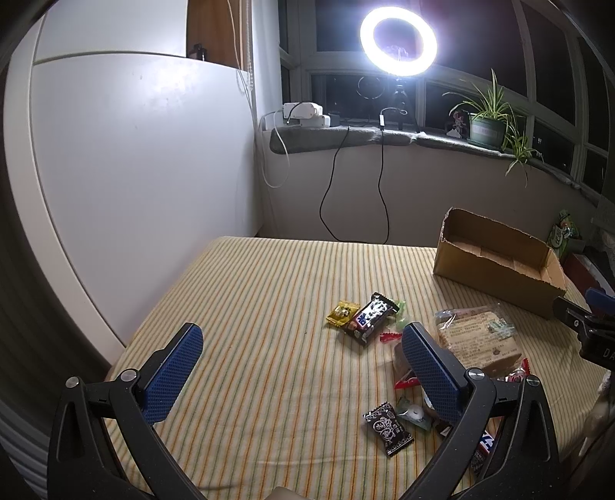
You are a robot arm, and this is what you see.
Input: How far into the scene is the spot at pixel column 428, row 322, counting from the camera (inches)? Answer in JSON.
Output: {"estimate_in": 10.5}
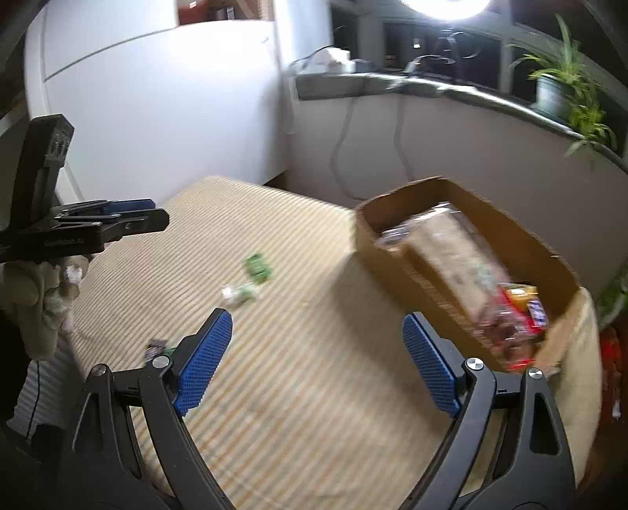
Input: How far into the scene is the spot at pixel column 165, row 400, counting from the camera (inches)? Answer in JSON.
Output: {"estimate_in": 1.9}
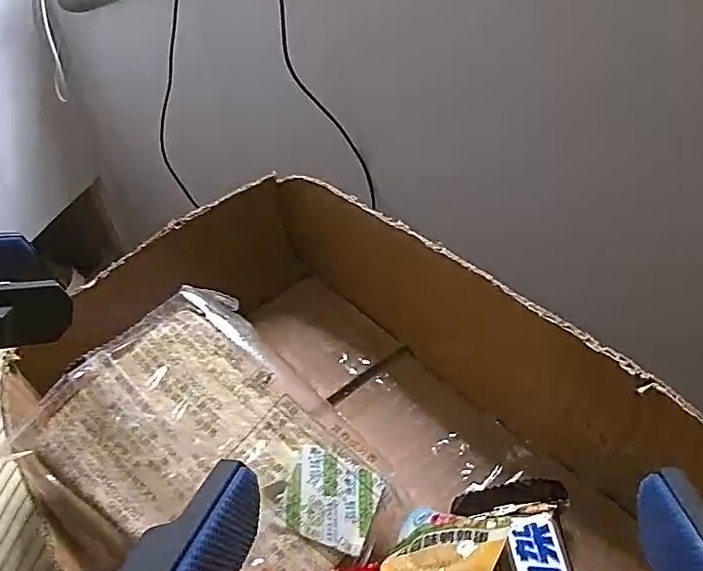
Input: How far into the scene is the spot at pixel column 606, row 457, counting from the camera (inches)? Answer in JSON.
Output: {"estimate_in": 7.1}
